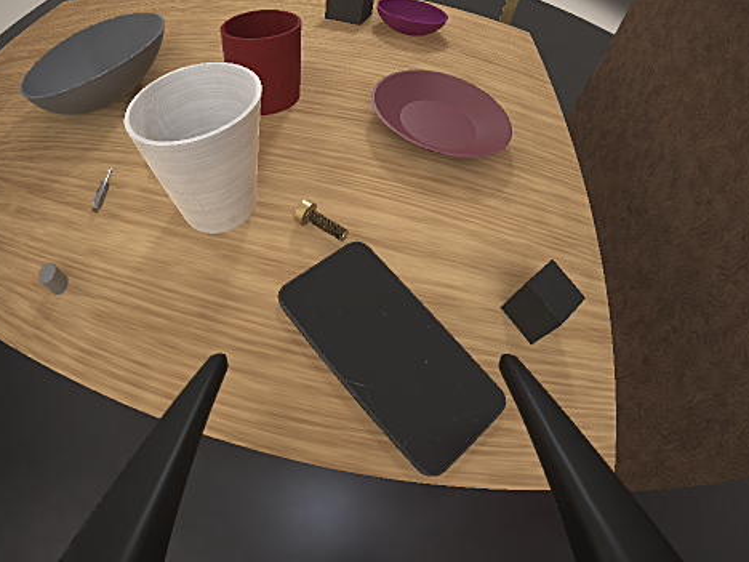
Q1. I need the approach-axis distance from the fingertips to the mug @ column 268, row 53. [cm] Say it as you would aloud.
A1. Twenty-five centimetres.

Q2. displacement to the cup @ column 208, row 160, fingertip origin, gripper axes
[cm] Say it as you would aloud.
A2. Eight centimetres left, four centimetres up, twelve centimetres forward.

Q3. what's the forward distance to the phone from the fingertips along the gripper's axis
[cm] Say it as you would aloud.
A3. Ten centimetres.

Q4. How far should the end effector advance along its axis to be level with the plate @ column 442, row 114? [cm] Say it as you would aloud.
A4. Thirty-two centimetres.

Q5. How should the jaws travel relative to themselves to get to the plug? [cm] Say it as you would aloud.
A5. Twenty-two centimetres left, one centimetre up, nineteen centimetres forward.

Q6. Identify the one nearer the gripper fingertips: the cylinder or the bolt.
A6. The bolt.

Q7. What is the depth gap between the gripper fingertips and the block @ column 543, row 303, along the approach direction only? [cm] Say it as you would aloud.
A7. Eleven centimetres.

